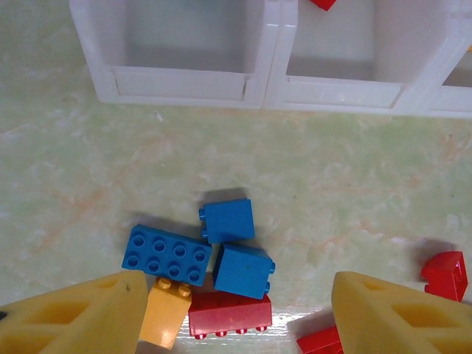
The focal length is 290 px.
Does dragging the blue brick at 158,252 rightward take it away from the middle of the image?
no
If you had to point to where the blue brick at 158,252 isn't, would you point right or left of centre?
right
